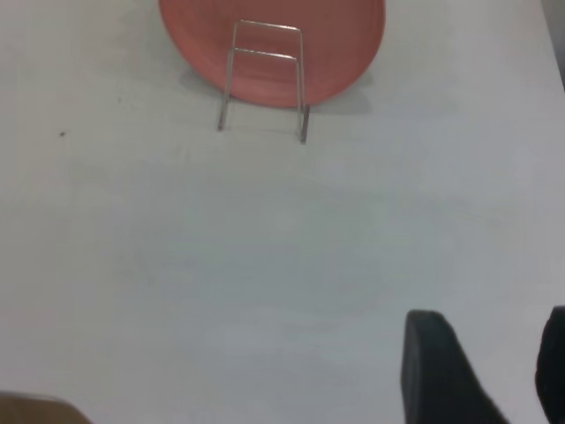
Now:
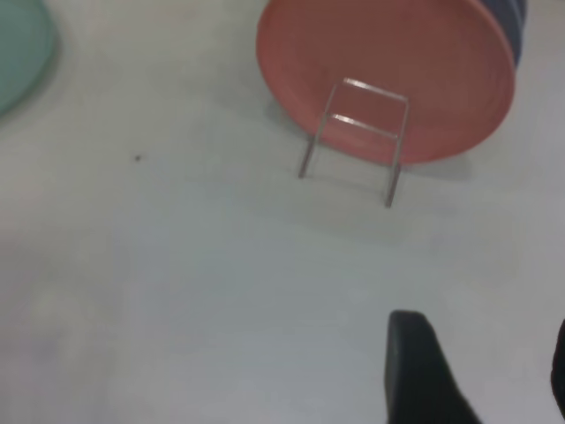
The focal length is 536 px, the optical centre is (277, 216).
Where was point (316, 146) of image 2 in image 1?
[230, 100]
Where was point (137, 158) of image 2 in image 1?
[61, 134]
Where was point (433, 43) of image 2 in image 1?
out of view
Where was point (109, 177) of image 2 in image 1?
[34, 153]
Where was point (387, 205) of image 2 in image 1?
[302, 142]
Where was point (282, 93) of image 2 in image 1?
[190, 54]
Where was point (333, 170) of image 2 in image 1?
[248, 120]
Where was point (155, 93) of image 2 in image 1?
[70, 77]
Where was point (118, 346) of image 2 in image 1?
[65, 296]
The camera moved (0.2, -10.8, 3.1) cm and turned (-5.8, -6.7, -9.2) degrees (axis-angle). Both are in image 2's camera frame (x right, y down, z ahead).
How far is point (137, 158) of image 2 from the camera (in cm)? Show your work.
In image 1: (61, 134)
Lens distortion: small
Without the rotation = (61, 134) rotated by (5.8, 6.7, 9.2) degrees = (146, 53)
Parallax in y = 53 - 158 = -105 px
Pixels from centre = 53 - 216 = -163 px
Depth = (focal length × move down - pixels from centre × move ahead) / parallax = (536 × (-10.8) - (-163) × 3.1) / (-105) = (-5788.8 - (-505.3)) / (-105) = -5283.5 / (-105) = 50.3 cm
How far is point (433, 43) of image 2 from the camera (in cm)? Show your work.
In image 1: out of view, so can't triangulate
Estimated depth ≈ 40.1 cm
